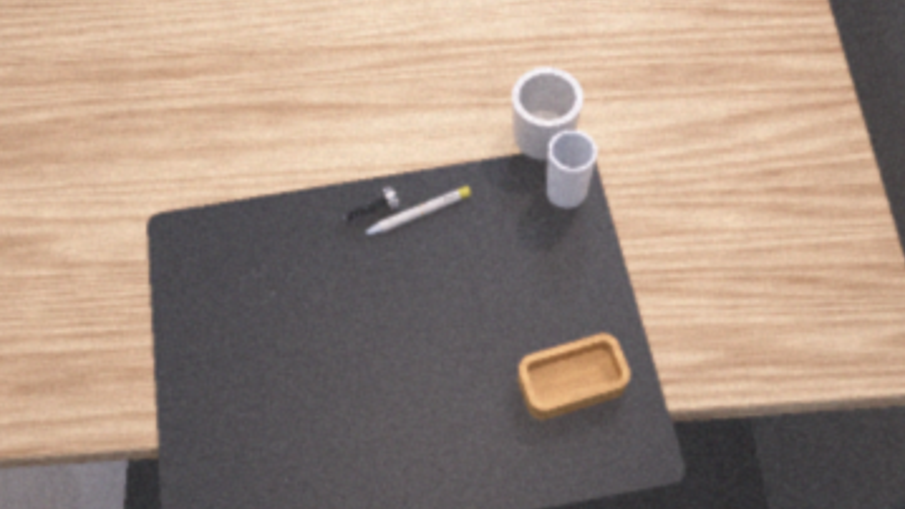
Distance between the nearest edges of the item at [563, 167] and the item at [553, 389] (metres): 0.132
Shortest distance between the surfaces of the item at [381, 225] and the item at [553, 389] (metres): 0.165
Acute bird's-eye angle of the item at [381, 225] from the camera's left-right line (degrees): 25
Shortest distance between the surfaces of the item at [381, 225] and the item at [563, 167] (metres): 0.068
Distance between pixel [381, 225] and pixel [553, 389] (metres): 0.207
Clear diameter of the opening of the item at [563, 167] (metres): 0.036
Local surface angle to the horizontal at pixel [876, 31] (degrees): 90
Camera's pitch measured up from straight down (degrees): 27
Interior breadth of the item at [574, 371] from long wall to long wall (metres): 0.036
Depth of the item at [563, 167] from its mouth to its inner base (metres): 0.060
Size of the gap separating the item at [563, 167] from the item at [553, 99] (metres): 0.013
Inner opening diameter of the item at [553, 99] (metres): 0.051
